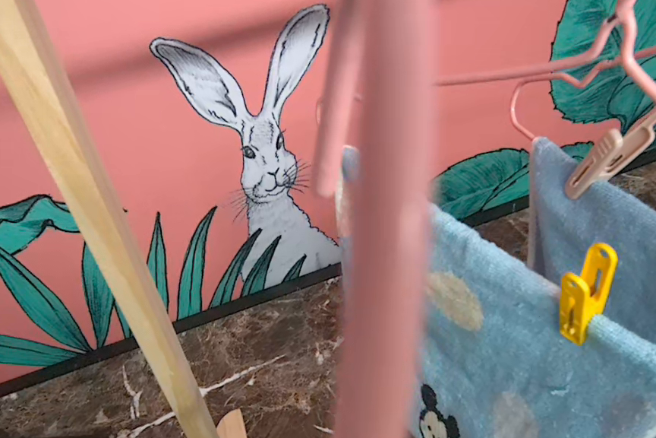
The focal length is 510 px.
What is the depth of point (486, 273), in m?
0.287
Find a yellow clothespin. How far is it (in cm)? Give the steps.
Position in the image: (586, 295)
Opposite edges: (568, 339), (599, 244)
Size in pixels = √((599 − 568)² + (339 − 244)²) = 100 px
Actual size ≈ 4.7 cm
Distance = focal length × actual size / size in pixels = 510 × 4.7 / 100 = 24.0 cm
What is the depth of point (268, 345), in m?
0.572
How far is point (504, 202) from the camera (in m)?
0.706
